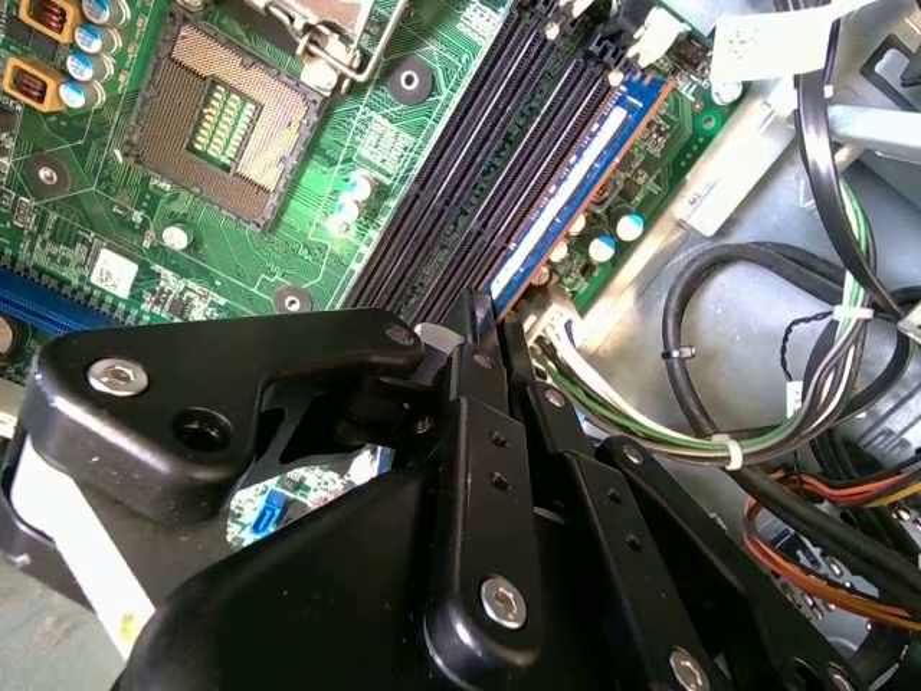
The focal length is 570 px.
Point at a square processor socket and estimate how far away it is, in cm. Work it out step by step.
Position in the image: (222, 123)
Opposite edges: (183, 186), (255, 57)
Size in pixels = sqrt((255 - 183)^2 + (186 - 57)^2) = 148 px
True size ≈ 4.2 cm
Depth = focal length * true size / size in pixels = 570 * 4.2 / 148 = 16.2 cm
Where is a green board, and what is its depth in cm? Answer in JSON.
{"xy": [84, 236], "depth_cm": 16.8}
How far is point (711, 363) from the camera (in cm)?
20.5
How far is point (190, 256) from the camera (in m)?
0.17
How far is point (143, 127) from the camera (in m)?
0.15
